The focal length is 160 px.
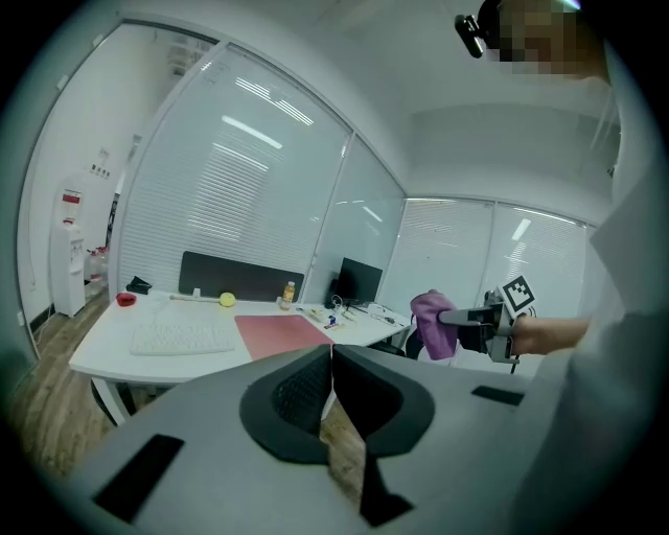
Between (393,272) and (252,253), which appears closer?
(252,253)

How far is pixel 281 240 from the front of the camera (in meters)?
1.028

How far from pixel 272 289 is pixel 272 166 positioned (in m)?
0.803

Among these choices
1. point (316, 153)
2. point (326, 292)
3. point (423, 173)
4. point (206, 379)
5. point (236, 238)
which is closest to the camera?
point (206, 379)

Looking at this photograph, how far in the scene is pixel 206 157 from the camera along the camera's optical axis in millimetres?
595

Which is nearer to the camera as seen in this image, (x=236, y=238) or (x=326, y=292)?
(x=236, y=238)

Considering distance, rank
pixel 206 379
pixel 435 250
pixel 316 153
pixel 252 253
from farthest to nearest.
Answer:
pixel 435 250, pixel 316 153, pixel 252 253, pixel 206 379

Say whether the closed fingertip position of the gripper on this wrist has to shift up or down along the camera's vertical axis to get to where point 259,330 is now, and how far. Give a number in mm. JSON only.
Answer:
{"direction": "down", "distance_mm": 236}

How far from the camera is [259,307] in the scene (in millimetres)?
917

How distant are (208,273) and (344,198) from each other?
115.7 centimetres

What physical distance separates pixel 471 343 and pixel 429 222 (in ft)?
6.561

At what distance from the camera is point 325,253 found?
4.285 ft

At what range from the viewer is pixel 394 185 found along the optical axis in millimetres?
1795

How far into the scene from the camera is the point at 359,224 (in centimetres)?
149.9

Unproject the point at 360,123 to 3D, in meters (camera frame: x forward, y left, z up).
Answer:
(1.216, -0.279, 1.435)

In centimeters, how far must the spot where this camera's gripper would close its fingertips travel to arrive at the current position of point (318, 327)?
86.8

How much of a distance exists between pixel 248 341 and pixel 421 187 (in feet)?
8.333

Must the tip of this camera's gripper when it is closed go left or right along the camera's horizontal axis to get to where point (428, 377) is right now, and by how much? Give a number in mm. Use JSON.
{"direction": "right", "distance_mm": 37}

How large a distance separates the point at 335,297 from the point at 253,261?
69.2cm

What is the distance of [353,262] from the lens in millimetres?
1346

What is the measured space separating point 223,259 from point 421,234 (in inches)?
82.92

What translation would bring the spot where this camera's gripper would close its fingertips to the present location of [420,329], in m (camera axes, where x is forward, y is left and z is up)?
(0.195, -0.186, -0.078)

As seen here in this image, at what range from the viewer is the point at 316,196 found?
111.7cm

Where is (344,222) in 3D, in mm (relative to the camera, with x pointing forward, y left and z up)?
(1367, -113, 421)

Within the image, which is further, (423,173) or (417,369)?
(423,173)

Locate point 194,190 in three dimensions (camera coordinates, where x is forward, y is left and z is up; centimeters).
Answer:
(61.3, 70.4, 40.6)

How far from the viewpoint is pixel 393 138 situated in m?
1.599
